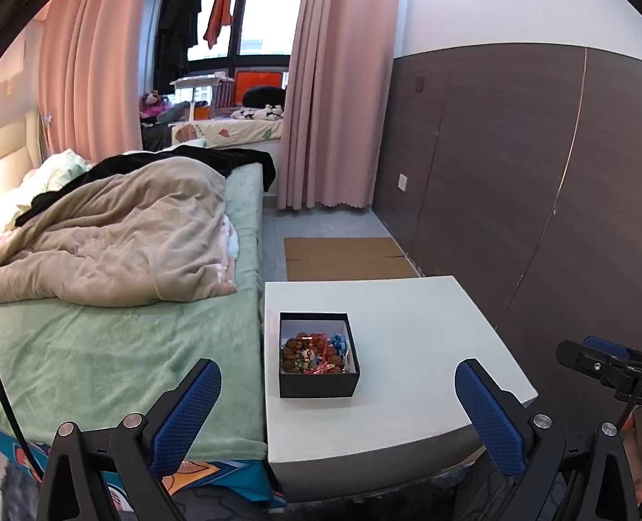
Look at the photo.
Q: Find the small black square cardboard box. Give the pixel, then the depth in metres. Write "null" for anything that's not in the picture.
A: [318, 356], 0.39 meters
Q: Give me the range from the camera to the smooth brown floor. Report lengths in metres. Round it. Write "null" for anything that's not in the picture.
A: null
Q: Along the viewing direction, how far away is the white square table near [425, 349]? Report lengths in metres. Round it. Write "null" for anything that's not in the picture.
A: 0.44
